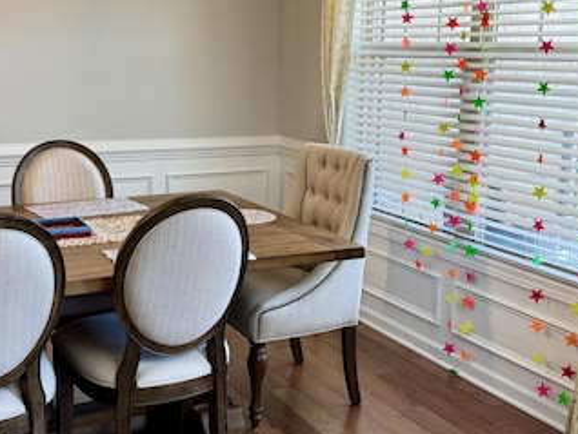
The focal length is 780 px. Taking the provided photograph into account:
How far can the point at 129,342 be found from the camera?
242 centimetres

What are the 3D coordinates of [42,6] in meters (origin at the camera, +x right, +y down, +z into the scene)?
(-1.36, -1.16, 4.18)

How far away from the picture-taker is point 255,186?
503cm

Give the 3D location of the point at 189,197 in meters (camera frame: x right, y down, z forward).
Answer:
(-0.30, -0.06, 2.34)

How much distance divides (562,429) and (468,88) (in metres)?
1.47

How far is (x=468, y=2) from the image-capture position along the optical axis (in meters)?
3.50

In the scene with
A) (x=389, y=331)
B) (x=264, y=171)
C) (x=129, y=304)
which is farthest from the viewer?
(x=264, y=171)

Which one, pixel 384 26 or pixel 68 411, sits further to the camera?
pixel 384 26

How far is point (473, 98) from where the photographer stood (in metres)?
3.51

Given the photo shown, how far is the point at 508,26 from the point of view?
10.8ft

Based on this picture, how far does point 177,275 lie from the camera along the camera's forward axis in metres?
2.38

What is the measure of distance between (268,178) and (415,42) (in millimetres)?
1571

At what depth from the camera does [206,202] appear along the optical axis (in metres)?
2.35

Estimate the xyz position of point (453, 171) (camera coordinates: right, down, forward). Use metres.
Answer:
(0.76, -0.21, 3.67)

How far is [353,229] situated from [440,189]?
68cm

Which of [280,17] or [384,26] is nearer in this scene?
[384,26]

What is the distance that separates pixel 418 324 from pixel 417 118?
1.02 m

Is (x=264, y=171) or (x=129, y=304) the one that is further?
(x=264, y=171)

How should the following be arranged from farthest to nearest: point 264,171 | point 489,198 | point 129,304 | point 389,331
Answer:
point 264,171 → point 389,331 → point 489,198 → point 129,304

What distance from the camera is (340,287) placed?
3.25 metres

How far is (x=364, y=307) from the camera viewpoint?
14.5ft

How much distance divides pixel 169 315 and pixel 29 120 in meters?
2.29

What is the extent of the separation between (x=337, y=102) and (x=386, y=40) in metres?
0.46
